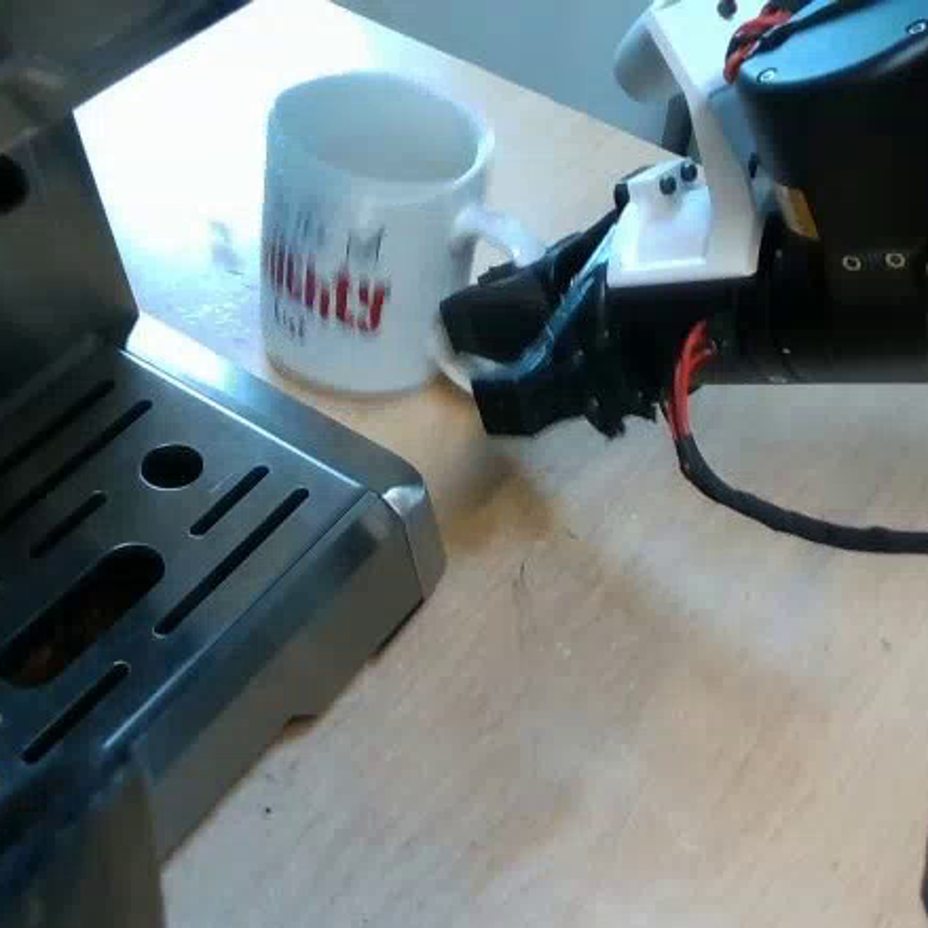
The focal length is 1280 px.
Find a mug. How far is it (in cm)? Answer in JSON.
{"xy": [370, 233], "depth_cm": 42.8}
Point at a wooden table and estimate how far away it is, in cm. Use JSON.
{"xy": [719, 698], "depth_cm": 43.0}
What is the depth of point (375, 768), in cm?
40.1
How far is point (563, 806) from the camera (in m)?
0.399
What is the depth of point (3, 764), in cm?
32.8
